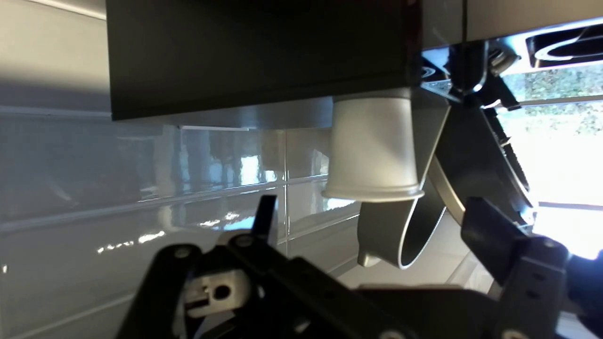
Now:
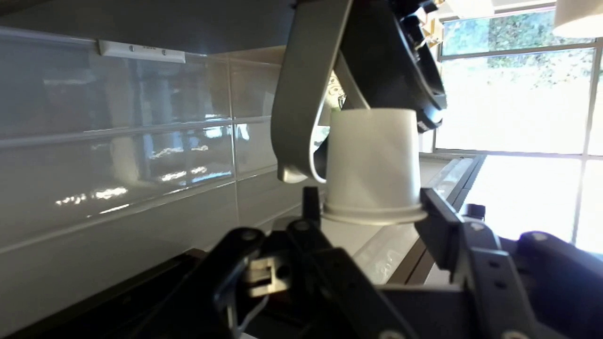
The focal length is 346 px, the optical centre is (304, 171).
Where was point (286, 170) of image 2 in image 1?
[367, 256]
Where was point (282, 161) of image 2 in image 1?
[365, 248]
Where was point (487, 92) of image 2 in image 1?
[526, 139]
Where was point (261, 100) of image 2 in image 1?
[310, 158]
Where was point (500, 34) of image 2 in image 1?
[536, 81]
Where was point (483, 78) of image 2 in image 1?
[522, 124]
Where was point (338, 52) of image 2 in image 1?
[432, 157]
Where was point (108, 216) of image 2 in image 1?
hidden
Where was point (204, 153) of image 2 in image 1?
hidden
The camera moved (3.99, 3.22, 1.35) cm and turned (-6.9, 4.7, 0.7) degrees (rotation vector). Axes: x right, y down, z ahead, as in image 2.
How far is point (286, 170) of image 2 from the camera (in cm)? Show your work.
Match in image 1: (367, 256)
Lens distortion: small
Without the rotation = (367, 256) rotated by (6.9, -4.7, -0.7) degrees = (338, 212)
Parallax in x = 338 − 286 = 52 px
Pixels from centre = 338 − 304 = 34 px
Depth = (focal length × move right − pixels from centre × move ahead) / parallax = (346 × 3.99 − 34 × 1.35) / 52 = (1380.54 − 45.9) / 52 = 1334.64 / 52 = 25.7 cm
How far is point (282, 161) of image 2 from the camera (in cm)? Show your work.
Match in image 1: (365, 248)
Lens distortion: small
Without the rotation = (365, 248) rotated by (6.9, -4.7, -0.7) degrees = (336, 204)
Parallax in x = 336 − 282 = 54 px
Pixels from centre = 336 − 304 = 32 px
Depth = (focal length × move right − pixels from centre × move ahead) / parallax = (346 × 3.99 − 32 × 1.35) / 54 = (1380.54 − 43.2) / 54 = 1337.34 / 54 = 24.8 cm
